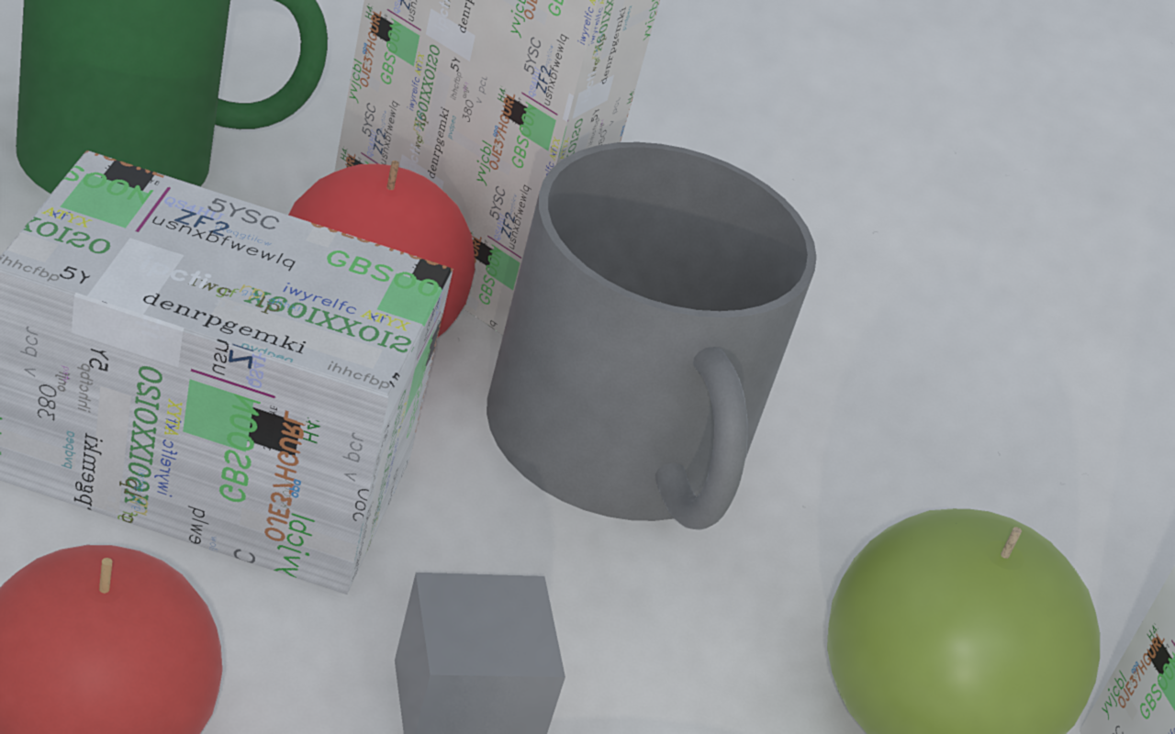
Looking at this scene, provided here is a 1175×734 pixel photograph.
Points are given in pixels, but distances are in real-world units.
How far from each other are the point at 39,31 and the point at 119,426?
0.174 metres

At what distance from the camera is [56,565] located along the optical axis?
0.525 m

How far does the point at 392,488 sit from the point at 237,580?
0.060 meters

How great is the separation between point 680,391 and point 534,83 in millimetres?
115

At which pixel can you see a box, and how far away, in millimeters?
(213, 368), 574 millimeters

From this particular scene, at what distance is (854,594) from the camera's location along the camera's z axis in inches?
23.36

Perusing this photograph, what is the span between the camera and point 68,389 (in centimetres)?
59.1

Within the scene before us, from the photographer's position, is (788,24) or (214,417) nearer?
(214,417)

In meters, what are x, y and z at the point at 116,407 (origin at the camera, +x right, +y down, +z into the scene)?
(-0.136, 0.012, 0.591)

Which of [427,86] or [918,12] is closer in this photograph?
[427,86]

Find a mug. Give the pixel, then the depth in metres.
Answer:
[635,363], 0.628 metres

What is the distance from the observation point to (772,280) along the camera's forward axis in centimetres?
68.2

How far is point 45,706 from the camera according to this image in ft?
1.658

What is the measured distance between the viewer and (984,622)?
57.0 cm

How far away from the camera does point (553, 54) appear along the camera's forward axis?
0.658 metres

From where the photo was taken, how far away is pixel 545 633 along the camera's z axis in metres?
0.571

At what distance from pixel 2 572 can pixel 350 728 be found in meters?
0.112

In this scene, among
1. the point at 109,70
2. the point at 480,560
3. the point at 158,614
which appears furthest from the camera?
the point at 109,70

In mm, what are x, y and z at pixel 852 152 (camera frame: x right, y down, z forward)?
(113, -91, 874)
